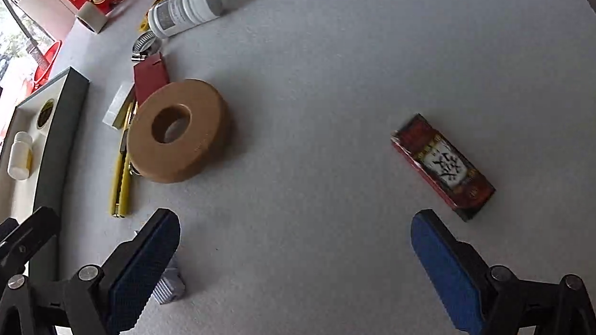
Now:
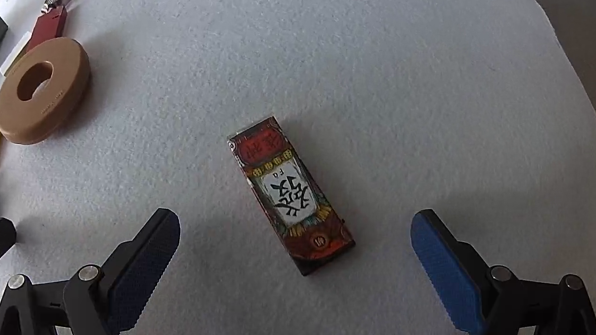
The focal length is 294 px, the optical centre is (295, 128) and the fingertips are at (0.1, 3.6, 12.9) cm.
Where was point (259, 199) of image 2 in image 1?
[427, 173]
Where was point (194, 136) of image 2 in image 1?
[356, 141]
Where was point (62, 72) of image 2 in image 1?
[203, 110]
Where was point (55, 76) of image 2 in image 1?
[197, 115]
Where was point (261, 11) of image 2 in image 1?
[369, 29]
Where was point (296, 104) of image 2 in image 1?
[428, 100]
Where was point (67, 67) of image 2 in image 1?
[206, 105]
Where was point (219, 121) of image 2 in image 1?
[373, 125]
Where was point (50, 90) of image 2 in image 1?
[196, 128]
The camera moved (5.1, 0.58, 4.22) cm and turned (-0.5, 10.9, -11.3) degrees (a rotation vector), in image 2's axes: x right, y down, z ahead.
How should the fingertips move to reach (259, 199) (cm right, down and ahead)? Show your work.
In image 1: (427, 173)
Lens distortion: too large to triangulate
Depth ≈ 11.4 cm
Right of the camera = (x - centre x) × depth / focal length = (259 - 295) × 11.4 / 294 = -1.4 cm
Down from the camera = (y - centre y) × depth / focal length = (199 - 128) × 11.4 / 294 = 2.8 cm
Offset = (right, down, depth) - fingertips = (-1.4, 2.8, 11.4) - (0.1, 3.6, 12.9) = (-1.5, -0.8, -1.5) cm
Between the fingers? maybe
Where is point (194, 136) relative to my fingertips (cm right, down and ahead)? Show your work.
In image 1: (356, 141)
Lens distortion: small
Without the rotation = (356, 141) rotated by (0.5, -10.9, 11.3) degrees = (296, 144)
Parallax in x = 296 - 194 = 102 px
Pixels from centre = 296 - 295 = 1 px
Depth = (focal length × move right - pixels from centre × move ahead) / parallax = (294 × 5.1 - 1 × 4.22) / 102 = (1499.4 - 4.22) / 102 = 1495.18 / 102 = 14.7 cm
Right of the camera ≈ -5.3 cm
Down from the camera ≈ 0.4 cm
Offset = (right, down, depth) - fingertips = (-5.3, 0.4, 14.7) - (0.1, 3.6, 12.9) = (-5.4, -3.2, 1.8) cm
Between the fingers? no
